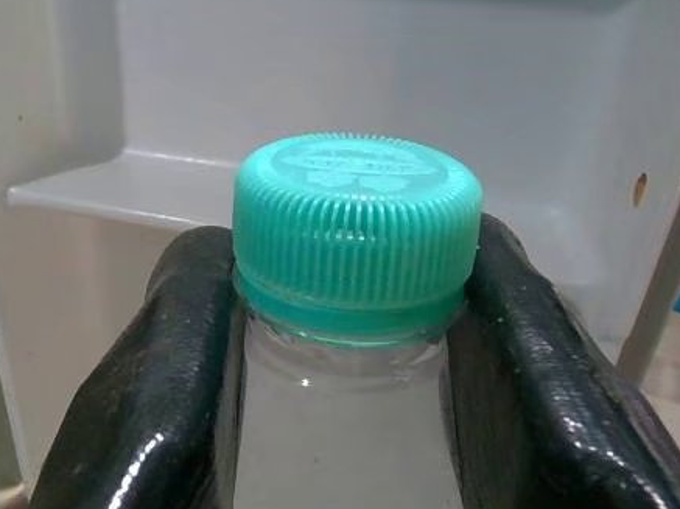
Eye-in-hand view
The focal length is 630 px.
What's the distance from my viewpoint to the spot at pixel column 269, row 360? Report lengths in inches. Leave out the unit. 3.1
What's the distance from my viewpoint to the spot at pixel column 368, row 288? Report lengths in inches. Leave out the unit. 2.7
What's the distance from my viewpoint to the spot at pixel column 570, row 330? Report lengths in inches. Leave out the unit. 2.8
